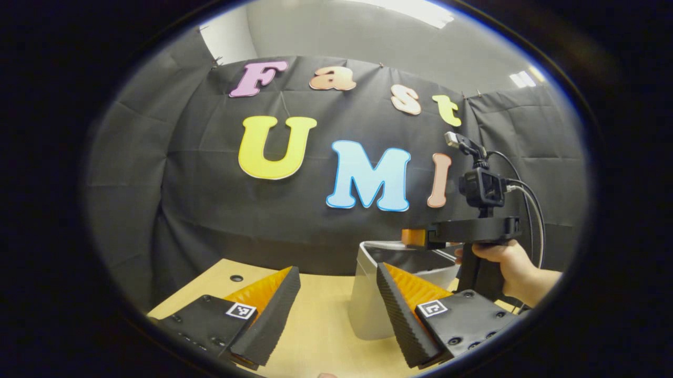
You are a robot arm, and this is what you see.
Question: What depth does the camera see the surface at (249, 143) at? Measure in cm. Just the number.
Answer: 67.8

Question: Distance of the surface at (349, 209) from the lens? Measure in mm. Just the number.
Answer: 741

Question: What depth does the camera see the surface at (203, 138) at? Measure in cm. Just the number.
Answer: 64.2

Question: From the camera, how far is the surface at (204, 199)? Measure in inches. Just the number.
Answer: 25.4

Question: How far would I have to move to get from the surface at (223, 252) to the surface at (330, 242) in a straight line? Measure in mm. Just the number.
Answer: 548

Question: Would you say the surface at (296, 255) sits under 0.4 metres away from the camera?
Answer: no

